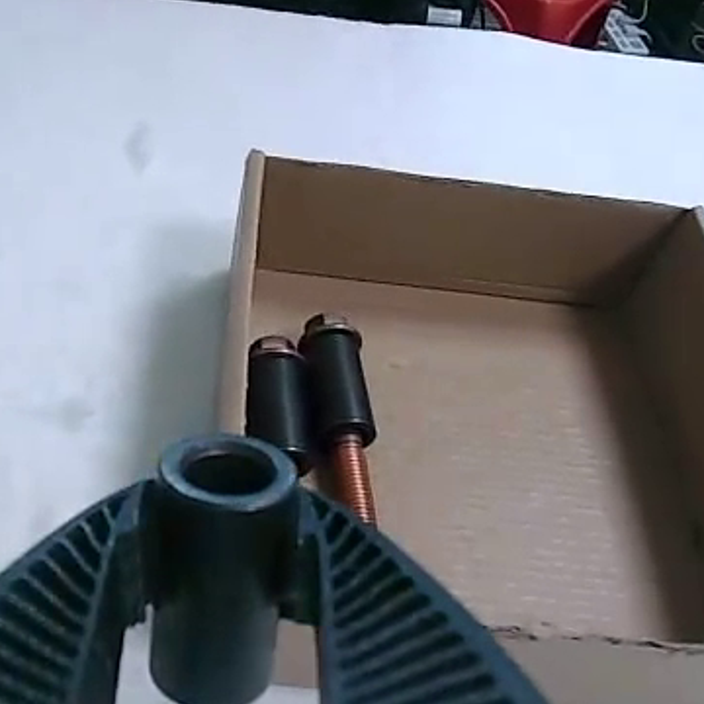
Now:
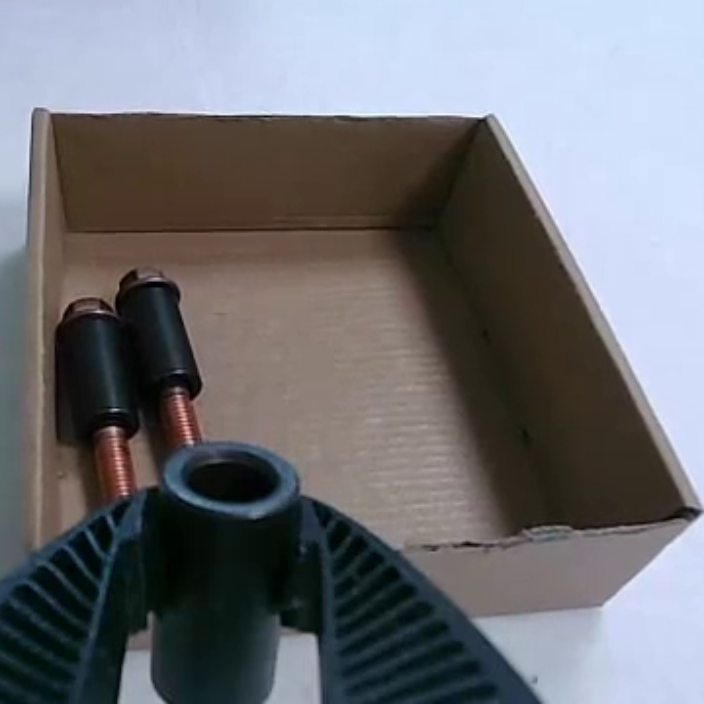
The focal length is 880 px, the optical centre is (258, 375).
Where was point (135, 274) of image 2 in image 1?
[322, 319]
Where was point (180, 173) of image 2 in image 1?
[375, 225]
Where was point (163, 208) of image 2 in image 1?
[351, 256]
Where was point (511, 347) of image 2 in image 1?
[692, 442]
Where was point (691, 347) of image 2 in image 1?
out of view
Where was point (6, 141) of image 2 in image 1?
[204, 173]
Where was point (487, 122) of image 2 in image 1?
[695, 213]
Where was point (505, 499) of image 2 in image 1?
[671, 599]
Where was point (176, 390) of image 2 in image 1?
[351, 437]
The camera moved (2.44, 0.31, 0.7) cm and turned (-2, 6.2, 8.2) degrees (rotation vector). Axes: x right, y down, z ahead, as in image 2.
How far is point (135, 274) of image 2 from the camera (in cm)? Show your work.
Same point in image 1: (322, 319)
Lens distortion: small
Corrected for the turn = (322, 319) rotated by (2, -6.2, -8.2) degrees = (216, 286)
Disparity in x = 216 − 135 = 81 px
Pixels from centre = 216 − 258 = -42 px
Depth = (focal length × move right − pixels from centre × move ahead) ÷ disparity = (880 × 2.44 − (-42) × 0.7) ÷ 81 = (2147.2 − (-29.4)) ÷ 81 = 2176.6 ÷ 81 = 26.9 cm
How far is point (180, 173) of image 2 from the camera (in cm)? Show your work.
Same point in image 1: (375, 225)
Lens distortion: small
Corrected for the turn = (375, 225) rotated by (2, -6.2, -8.2) degrees = (255, 186)
Disparity in x = 255 − 180 = 75 px
Pixels from centre = 255 − 258 = -3 px
Depth = (focal length × move right − pixels from centre × move ahead) ÷ disparity = (880 × 2.44 − (-3) × 0.7) ÷ 75 = (2147.2 − (-2.1)) ÷ 75 = 2149.3 ÷ 75 = 28.7 cm
